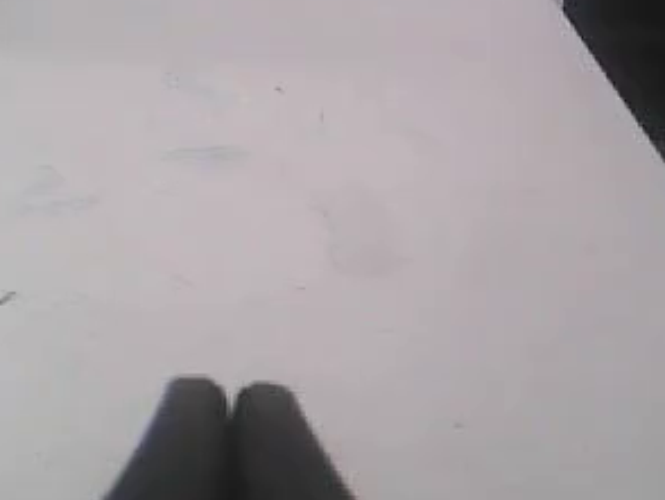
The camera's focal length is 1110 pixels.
Q: Which has the larger depth value, the point at (234, 30) or the point at (478, 317)?
A: the point at (234, 30)
Q: Estimate the distance from the camera to the point at (240, 100).
A: 17.8 inches
Q: Estimate depth: the point at (417, 179).
A: 17.1 inches
Q: Need the camera-distance difference: the point at (78, 202) minus the point at (383, 451).
A: 2.1 inches
Q: Distance of the point at (661, 26) from the lens?
A: 72.1 inches
